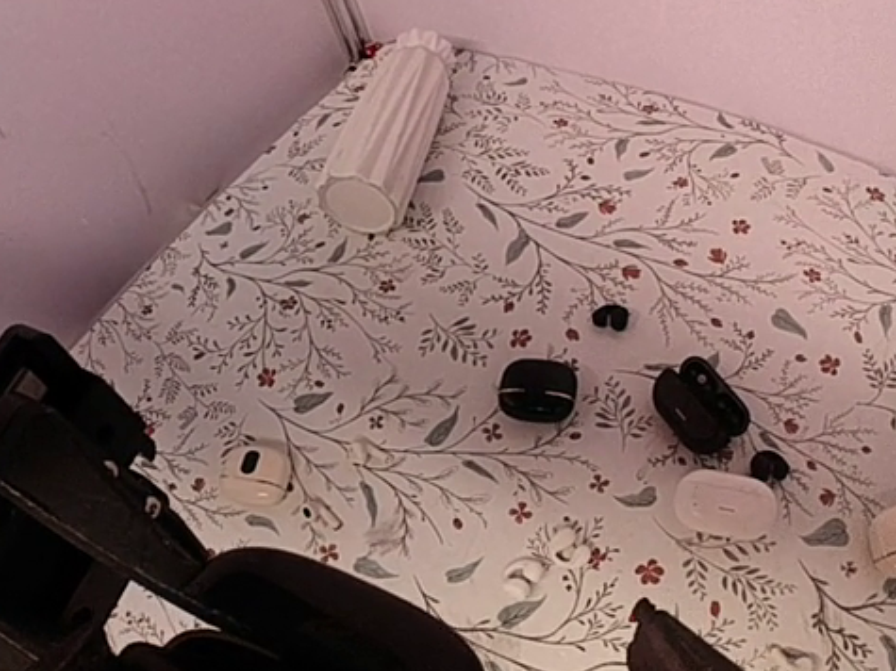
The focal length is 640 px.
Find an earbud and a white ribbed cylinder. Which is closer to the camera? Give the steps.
Earbud: at (610, 315), depth ≈ 44.9 cm
White ribbed cylinder: at (374, 164), depth ≈ 53.0 cm
Comparison: 44.9 < 53.0
Closer to the camera: earbud
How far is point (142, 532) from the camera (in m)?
0.12
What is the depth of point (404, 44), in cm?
63.1
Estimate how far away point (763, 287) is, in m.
0.43
